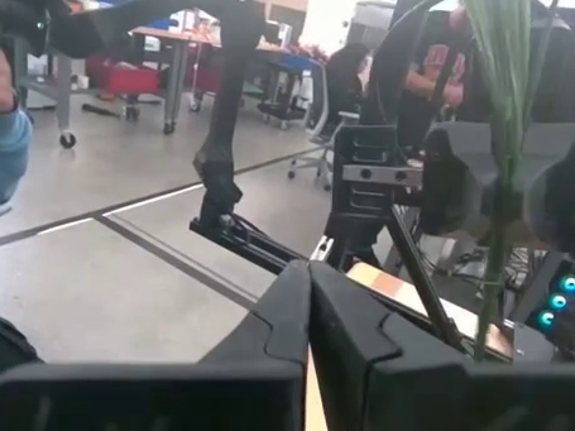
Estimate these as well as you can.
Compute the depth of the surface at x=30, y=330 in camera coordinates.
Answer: 148cm
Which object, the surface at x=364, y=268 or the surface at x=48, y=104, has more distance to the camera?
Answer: the surface at x=48, y=104
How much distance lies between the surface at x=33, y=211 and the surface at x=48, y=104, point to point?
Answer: 199cm
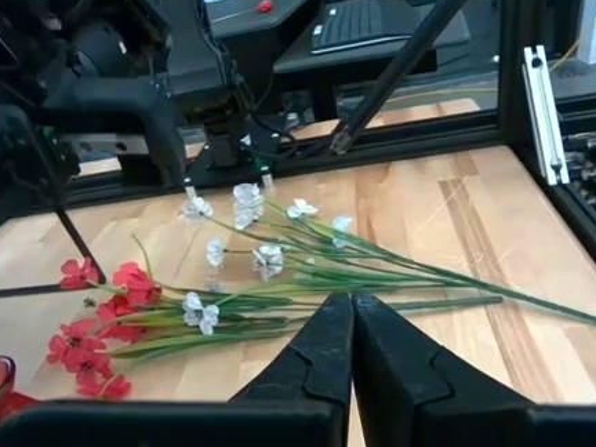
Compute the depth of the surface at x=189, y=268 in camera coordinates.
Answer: 47cm
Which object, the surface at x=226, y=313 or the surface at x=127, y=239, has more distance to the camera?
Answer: the surface at x=127, y=239
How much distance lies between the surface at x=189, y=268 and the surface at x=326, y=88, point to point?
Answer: 51cm
